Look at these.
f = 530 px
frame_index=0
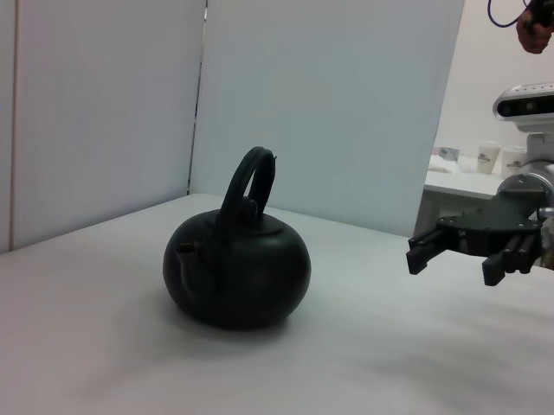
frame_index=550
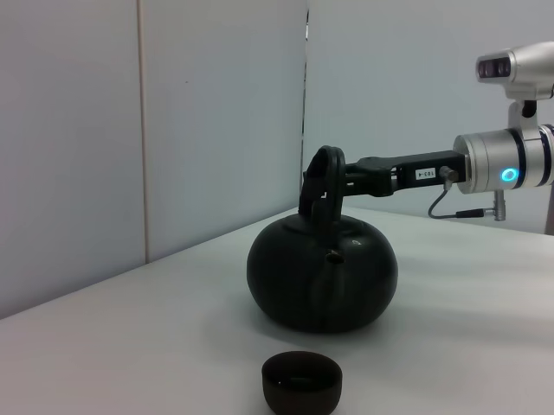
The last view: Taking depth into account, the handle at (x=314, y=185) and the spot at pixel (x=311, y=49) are 20.2 in apart.
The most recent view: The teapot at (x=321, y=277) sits 16.2 in from the camera.
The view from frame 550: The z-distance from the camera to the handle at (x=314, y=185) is 17.8 in.
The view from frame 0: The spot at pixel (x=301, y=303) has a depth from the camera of 20.9 in.
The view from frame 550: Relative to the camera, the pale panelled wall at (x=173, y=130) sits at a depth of 24.9 in.
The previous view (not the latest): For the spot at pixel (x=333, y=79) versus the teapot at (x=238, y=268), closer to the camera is the teapot at (x=238, y=268).
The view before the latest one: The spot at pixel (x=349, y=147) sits 33.4 in from the camera.
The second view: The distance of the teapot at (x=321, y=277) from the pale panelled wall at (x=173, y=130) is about 12.1 in.
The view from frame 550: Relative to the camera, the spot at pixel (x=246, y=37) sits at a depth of 29.0 in.
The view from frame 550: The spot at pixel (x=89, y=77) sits 20.3 in from the camera.
